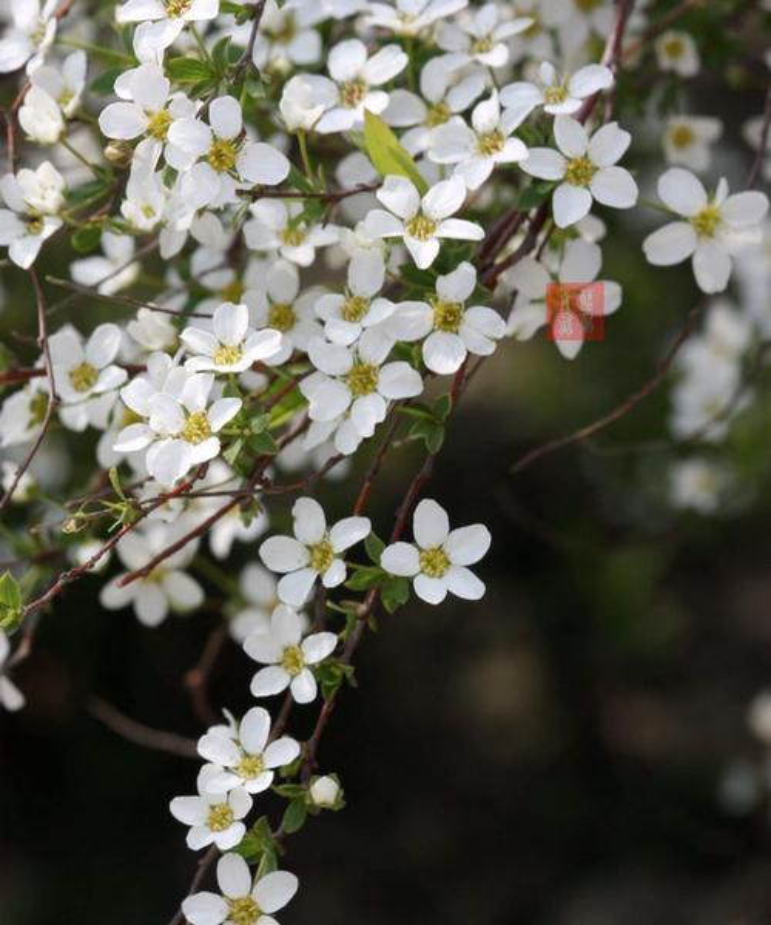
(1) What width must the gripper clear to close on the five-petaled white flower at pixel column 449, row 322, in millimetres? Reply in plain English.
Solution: For the five-petaled white flower at pixel column 449, row 322, the width is 12 millimetres.
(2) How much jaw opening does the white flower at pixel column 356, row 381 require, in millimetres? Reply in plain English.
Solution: Edge to edge, the white flower at pixel column 356, row 381 spans 13 millimetres.
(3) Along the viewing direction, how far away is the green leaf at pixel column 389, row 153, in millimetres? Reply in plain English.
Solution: Seen from the camera, the green leaf at pixel column 389, row 153 lies at a depth of 239 millimetres.
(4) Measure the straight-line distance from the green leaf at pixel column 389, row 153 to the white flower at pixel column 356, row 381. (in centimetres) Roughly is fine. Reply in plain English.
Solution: In the real scene, the green leaf at pixel column 389, row 153 and the white flower at pixel column 356, row 381 are separated by 3 centimetres, point to point.
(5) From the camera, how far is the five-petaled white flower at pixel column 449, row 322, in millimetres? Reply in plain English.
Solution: From the viewpoint of this photo, the five-petaled white flower at pixel column 449, row 322 is 230 millimetres away.
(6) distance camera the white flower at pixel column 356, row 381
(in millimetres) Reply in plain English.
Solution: The camera sees the white flower at pixel column 356, row 381 at a depth of 231 millimetres.
